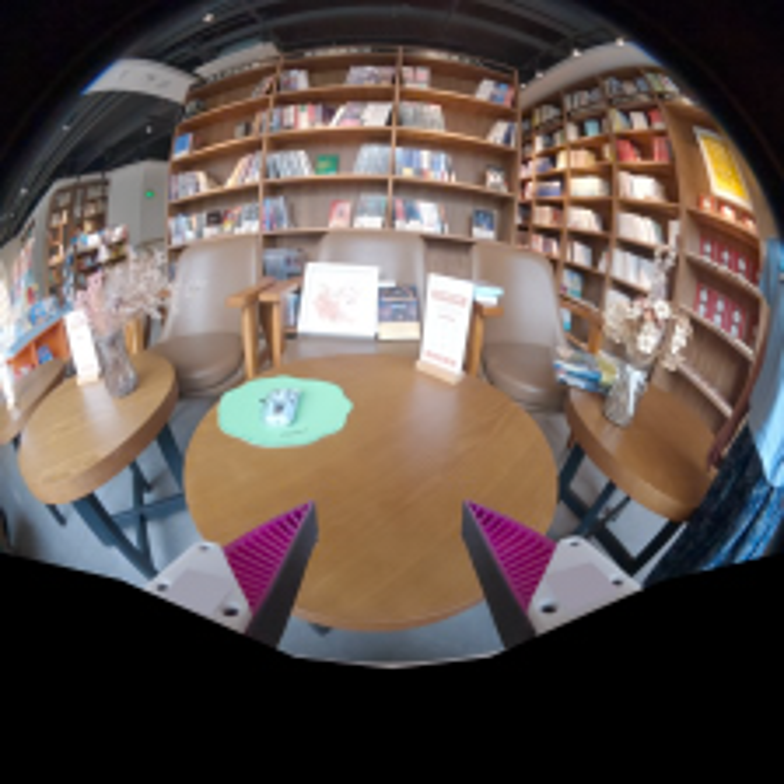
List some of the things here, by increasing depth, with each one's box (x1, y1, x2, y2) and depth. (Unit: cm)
- glass vase: [606, 364, 651, 427], 53.0 cm
- green placemat: [217, 374, 354, 448], 53.0 cm
- white sign stand: [416, 273, 472, 385], 60.0 cm
- framed picture: [298, 262, 378, 340], 113.1 cm
- brown leather chair: [150, 234, 273, 396], 113.2 cm
- book: [378, 284, 420, 340], 114.5 cm
- brown leather chair: [472, 242, 567, 413], 121.8 cm
- book: [486, 164, 508, 192], 169.4 cm
- book: [315, 154, 340, 175], 170.2 cm
- book: [354, 192, 388, 228], 179.8 cm
- book: [472, 210, 497, 238], 192.6 cm
- book: [329, 200, 354, 228], 196.5 cm

